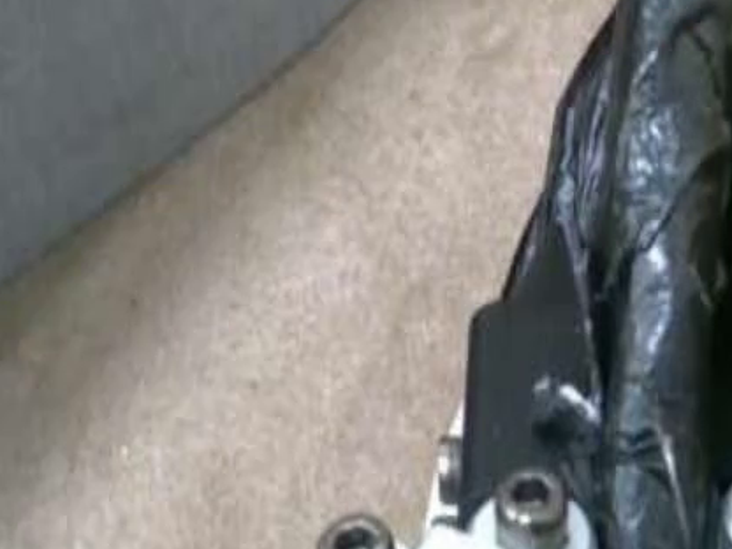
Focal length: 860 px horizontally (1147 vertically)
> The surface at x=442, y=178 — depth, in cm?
53 centimetres.
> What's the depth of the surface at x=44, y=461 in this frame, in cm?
50 centimetres.
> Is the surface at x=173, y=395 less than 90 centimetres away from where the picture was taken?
Yep.
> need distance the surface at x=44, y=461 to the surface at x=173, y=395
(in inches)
3 inches.
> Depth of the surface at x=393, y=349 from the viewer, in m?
0.48 metres.
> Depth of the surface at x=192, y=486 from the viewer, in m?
0.47 metres.
